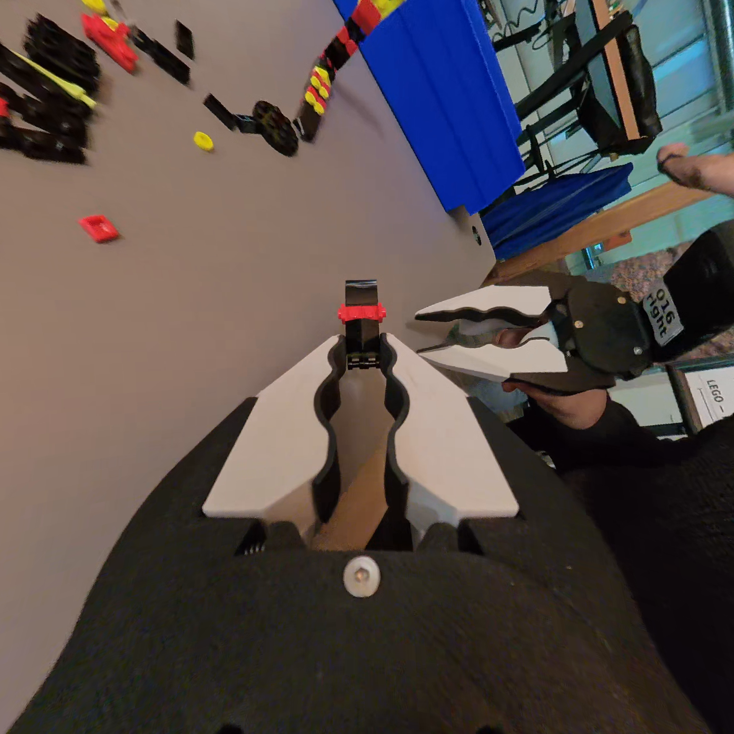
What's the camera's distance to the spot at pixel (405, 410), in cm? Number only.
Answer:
9.1
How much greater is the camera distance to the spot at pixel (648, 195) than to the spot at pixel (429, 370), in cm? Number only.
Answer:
192.7
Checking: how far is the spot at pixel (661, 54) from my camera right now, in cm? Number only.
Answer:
442.6
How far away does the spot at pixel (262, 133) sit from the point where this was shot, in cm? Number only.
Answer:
18.8
